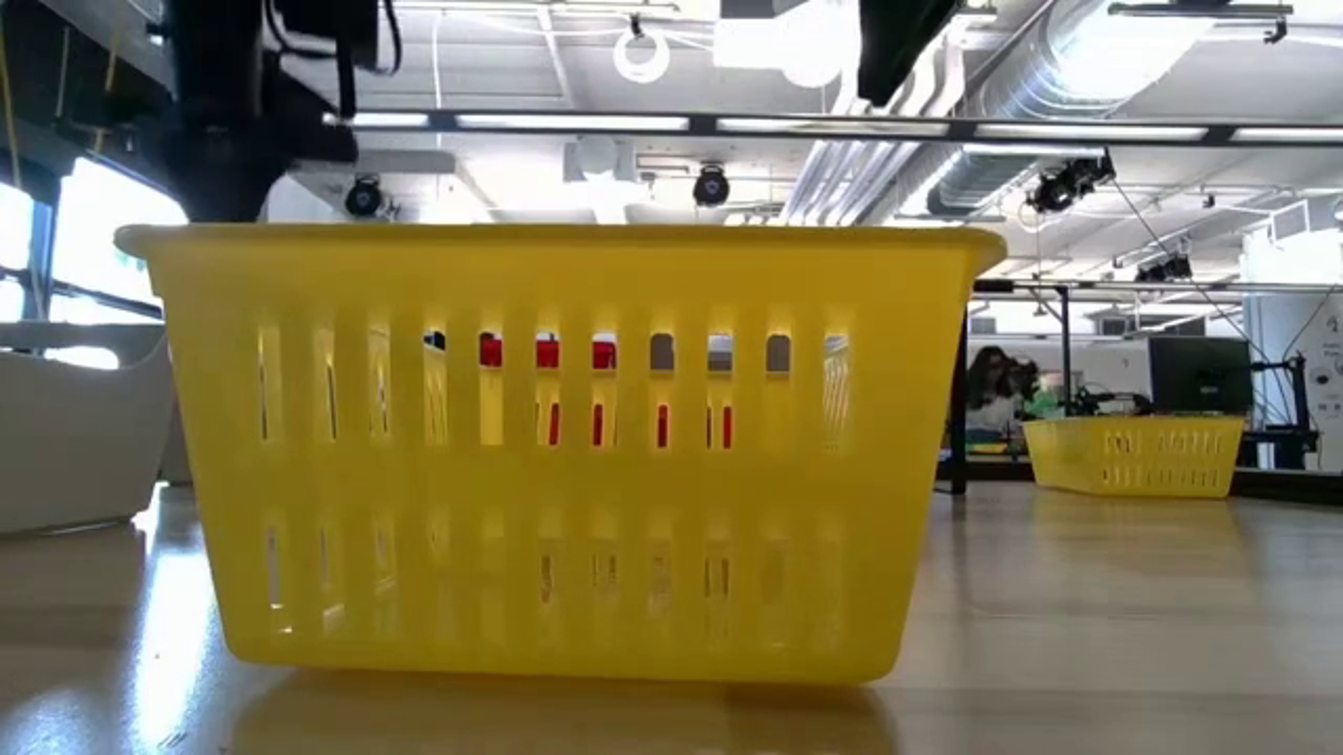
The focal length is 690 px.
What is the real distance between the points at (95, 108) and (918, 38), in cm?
55.7
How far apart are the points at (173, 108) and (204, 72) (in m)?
0.04
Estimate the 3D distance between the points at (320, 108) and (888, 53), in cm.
42.8
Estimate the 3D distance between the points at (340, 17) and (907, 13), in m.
0.38
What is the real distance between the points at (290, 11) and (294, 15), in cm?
1.4
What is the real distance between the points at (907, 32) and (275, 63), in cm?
43.4
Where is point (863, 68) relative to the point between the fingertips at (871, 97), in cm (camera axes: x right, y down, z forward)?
-1.3, -0.9, -2.5
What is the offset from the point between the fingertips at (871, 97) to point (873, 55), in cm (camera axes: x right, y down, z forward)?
-0.8, -1.4, -3.2
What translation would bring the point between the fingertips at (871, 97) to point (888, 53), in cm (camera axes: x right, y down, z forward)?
0.0, -1.3, -3.7
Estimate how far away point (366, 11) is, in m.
0.47
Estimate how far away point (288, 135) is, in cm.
43.8
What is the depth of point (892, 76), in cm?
47.5
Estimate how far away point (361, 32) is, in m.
0.48
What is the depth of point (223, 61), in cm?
44.9
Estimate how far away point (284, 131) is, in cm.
43.8
